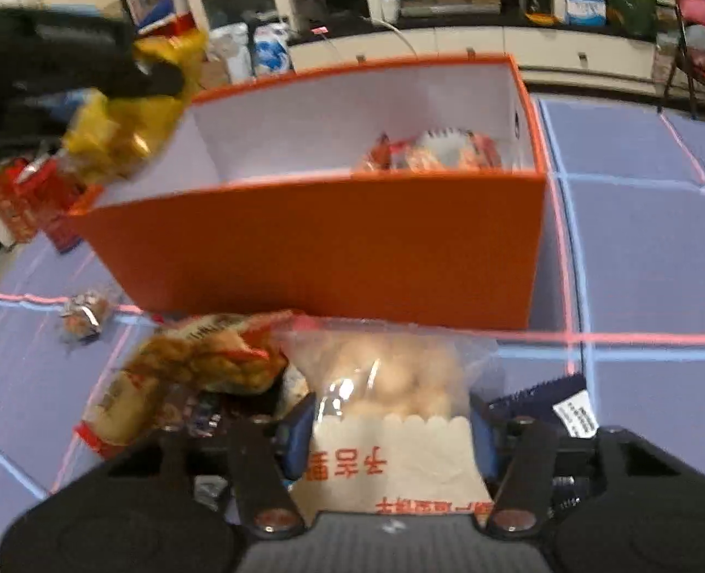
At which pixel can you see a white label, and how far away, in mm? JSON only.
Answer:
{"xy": [411, 455], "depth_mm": 109}

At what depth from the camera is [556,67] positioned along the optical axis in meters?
1.18

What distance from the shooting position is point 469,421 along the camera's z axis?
0.12m

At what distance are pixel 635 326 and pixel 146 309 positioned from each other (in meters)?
0.34

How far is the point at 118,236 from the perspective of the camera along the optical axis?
9.02 inches

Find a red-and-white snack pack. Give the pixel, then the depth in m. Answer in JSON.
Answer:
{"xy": [439, 149], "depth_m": 0.223}

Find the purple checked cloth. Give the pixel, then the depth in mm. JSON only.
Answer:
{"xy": [657, 277], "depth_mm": 212}

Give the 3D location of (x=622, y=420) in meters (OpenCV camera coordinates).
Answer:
(0.133, 0.066, 0.163)

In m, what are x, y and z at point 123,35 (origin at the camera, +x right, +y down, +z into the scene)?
(-0.092, -0.097, 0.118)

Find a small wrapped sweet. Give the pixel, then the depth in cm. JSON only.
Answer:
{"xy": [82, 313], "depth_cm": 28.4}

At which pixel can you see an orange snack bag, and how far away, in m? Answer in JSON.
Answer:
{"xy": [192, 365], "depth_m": 0.170}

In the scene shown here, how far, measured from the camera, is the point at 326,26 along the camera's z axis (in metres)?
1.42

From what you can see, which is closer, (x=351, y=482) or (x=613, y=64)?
(x=351, y=482)

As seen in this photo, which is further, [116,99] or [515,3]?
[515,3]

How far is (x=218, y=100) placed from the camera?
1.079 feet

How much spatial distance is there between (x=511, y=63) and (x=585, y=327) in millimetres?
190

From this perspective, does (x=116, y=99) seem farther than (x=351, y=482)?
Yes

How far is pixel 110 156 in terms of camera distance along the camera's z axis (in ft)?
0.54

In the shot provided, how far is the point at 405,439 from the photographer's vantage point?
0.364ft

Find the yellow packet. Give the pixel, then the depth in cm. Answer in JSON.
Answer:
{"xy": [127, 119], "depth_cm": 16.1}

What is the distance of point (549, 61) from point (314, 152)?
4.245 ft

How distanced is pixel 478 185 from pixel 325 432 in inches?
4.18

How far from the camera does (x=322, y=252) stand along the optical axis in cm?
19.9
